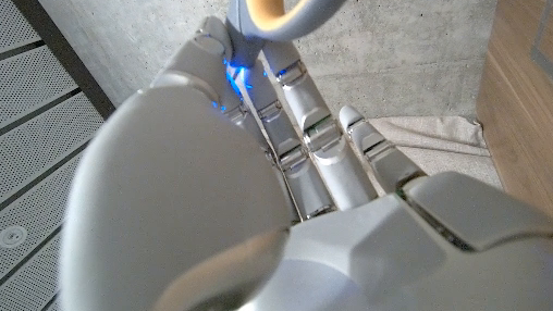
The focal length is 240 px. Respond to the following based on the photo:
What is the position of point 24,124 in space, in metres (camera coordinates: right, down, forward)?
(-0.997, -0.114, 1.022)

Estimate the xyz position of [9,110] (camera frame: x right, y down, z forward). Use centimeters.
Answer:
(-101.6, -16.0, 98.5)

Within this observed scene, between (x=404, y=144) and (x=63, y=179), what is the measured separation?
4.527ft

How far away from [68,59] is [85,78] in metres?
0.092

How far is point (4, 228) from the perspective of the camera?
968 mm

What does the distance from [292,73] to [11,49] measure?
137.4cm

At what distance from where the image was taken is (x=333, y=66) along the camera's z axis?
770 millimetres

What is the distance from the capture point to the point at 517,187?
0.433 metres

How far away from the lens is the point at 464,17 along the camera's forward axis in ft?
1.878

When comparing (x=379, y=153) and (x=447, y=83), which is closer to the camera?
(x=379, y=153)

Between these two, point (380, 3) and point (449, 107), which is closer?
point (380, 3)

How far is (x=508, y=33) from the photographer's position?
46.2 centimetres

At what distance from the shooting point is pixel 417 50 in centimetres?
65.4

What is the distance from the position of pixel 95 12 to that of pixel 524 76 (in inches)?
52.46

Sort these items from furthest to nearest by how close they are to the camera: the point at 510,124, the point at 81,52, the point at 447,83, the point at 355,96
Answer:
the point at 81,52
the point at 355,96
the point at 447,83
the point at 510,124

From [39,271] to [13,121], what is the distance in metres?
0.564

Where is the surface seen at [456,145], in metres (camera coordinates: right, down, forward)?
(0.492, -0.026, 0.630)

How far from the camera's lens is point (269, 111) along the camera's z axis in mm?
133

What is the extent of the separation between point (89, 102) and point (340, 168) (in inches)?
57.58

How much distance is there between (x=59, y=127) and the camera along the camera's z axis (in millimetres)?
1117

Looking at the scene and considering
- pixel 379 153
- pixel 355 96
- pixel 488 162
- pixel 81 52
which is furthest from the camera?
pixel 81 52

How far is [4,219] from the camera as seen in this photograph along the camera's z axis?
3.175 feet
